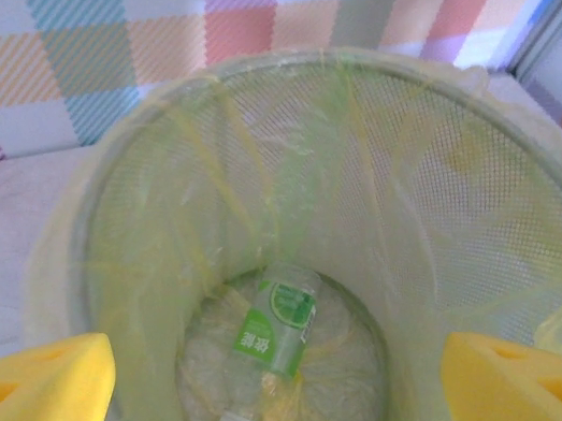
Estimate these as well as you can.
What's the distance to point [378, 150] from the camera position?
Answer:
31.6 cm
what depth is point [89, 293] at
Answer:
16.5 cm
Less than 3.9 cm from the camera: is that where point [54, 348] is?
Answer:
no
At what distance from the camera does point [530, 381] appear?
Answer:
6.9 cm
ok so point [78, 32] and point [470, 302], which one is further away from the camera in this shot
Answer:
point [78, 32]
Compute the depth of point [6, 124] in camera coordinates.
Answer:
48.4 cm
